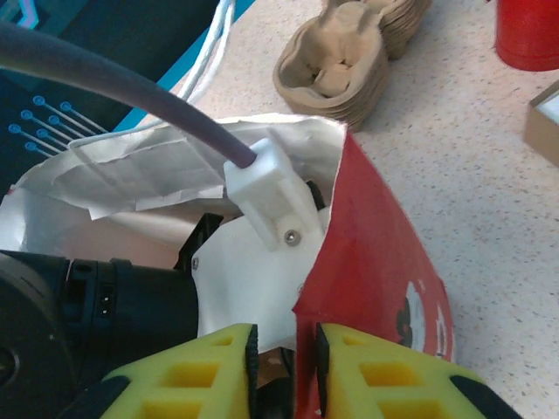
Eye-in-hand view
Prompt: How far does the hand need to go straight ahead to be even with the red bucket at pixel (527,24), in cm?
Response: 27.3 centimeters

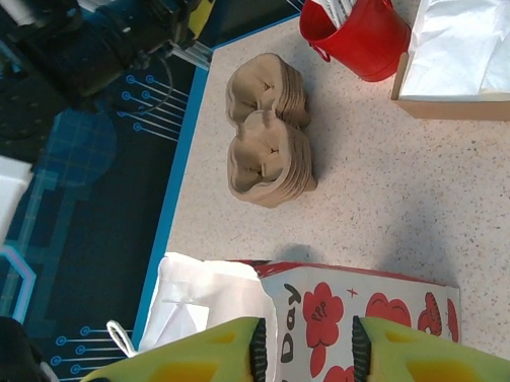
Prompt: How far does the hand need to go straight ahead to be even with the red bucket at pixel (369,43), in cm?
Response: 43.0 centimeters

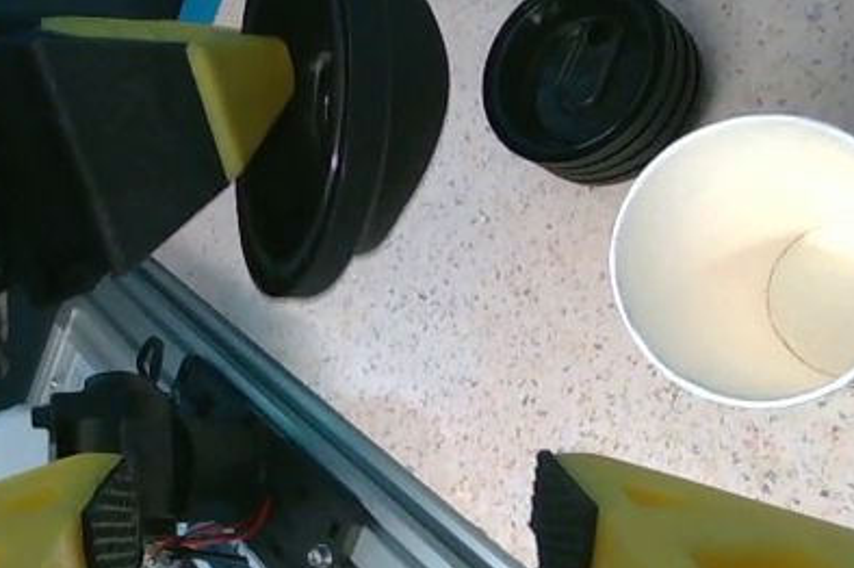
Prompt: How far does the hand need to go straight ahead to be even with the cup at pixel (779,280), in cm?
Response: 22.3 centimeters

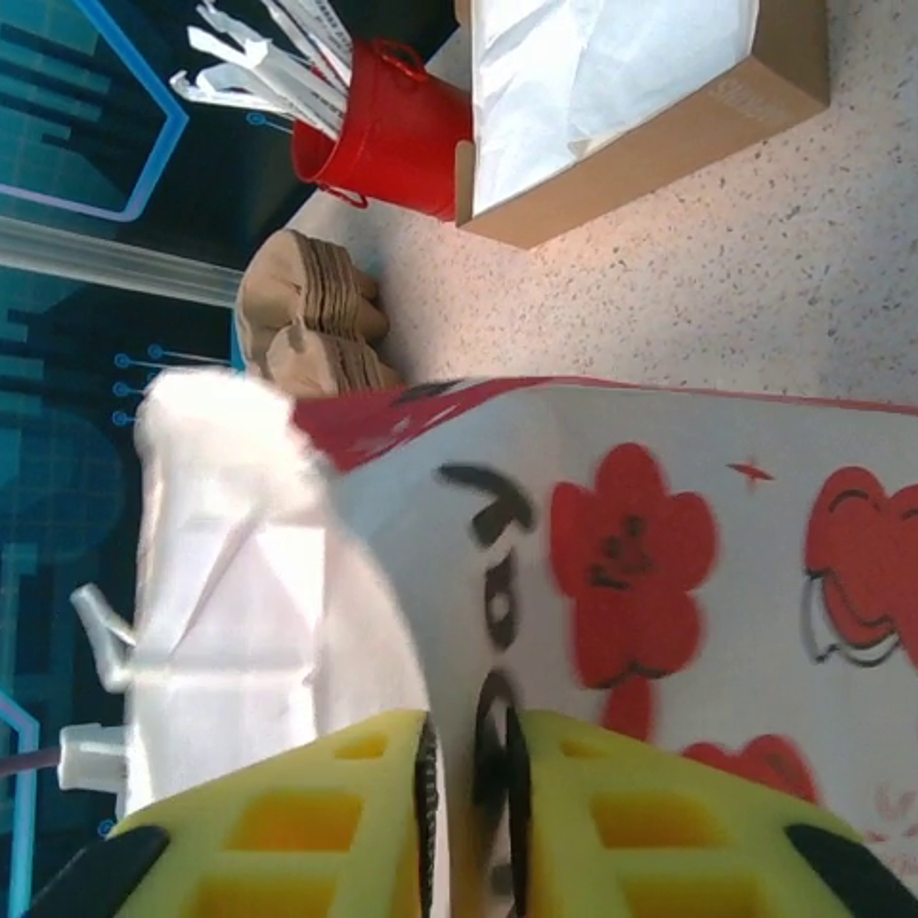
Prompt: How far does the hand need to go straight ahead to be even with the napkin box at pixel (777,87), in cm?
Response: 28.3 centimeters

